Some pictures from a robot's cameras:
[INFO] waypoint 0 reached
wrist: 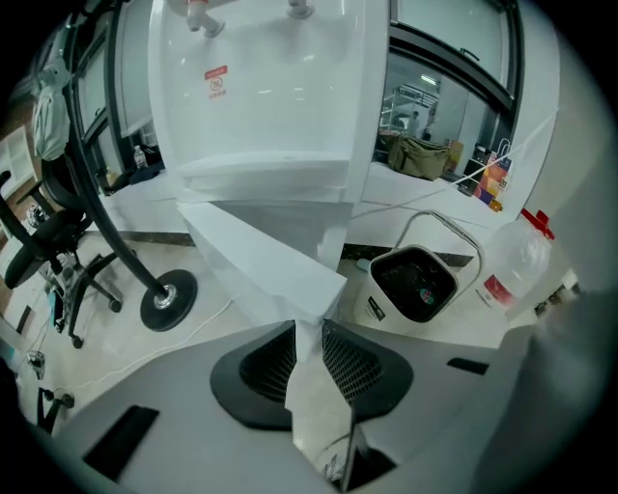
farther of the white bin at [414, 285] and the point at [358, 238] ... The point at [358, 238].
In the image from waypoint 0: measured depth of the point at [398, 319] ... 26.0 centimetres.
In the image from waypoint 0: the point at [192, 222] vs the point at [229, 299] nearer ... The point at [192, 222].
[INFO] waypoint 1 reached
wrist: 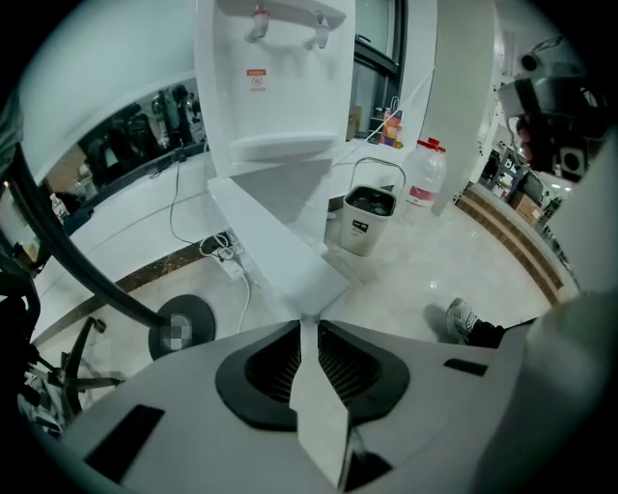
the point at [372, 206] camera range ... 64.8 centimetres.
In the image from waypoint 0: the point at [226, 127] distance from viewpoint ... 14.4 centimetres.
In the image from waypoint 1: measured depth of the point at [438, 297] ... 47.5 centimetres.
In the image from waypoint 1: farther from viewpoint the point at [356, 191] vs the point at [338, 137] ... The point at [356, 191].
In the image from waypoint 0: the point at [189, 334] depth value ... 36.9 centimetres.
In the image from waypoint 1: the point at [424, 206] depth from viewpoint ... 69.8 centimetres.
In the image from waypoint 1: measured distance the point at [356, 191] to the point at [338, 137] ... 40.5 centimetres.
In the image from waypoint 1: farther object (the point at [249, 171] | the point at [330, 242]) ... The point at [330, 242].
